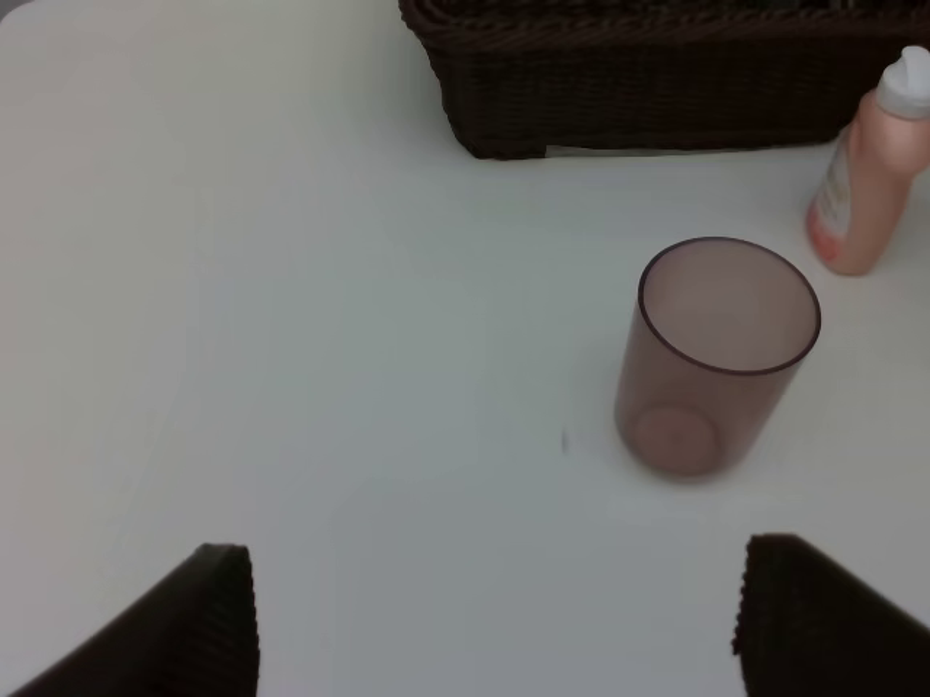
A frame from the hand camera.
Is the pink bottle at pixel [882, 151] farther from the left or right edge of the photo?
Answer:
left
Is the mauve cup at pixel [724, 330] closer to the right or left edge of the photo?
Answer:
right
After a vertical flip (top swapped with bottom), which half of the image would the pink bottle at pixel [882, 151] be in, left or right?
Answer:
right
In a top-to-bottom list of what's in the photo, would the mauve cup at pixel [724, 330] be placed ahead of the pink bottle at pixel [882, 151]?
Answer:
no
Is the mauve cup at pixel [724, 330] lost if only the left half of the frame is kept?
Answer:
yes
